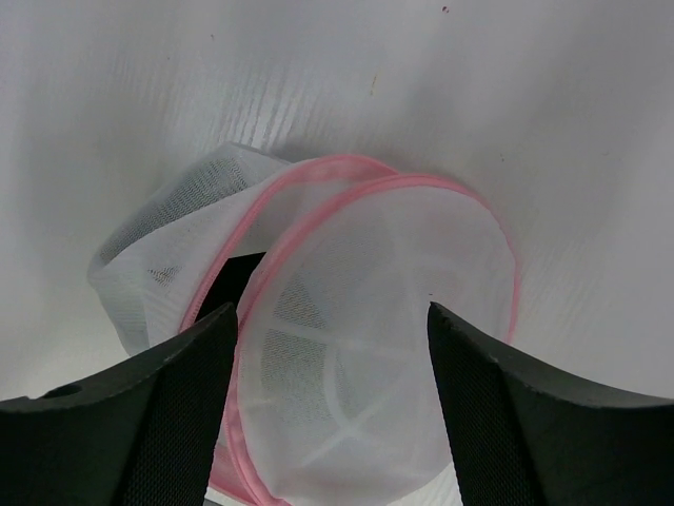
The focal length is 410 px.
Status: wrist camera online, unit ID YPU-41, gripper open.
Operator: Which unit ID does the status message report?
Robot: Unit ID YPU-41
Operator: How much is the distance from the point seen at x=240, y=276 to the spot at pixel x=529, y=303? Report lengths in mm. Leave out the unit.
Robot: 163
Operator: Which is at a greater distance from the camera, the point seen at x=240, y=276 or the spot at pixel x=463, y=475?
Robot: point seen at x=240, y=276
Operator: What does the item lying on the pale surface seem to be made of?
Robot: It seems to be made of thin, see-through mesh fabric.
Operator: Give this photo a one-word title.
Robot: Grasping
Operator: Depth estimate for the spot at pixel x=91, y=415, please. Report lengths in mm. Leave out the unit.
Robot: 60
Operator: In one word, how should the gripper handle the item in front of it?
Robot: Gently
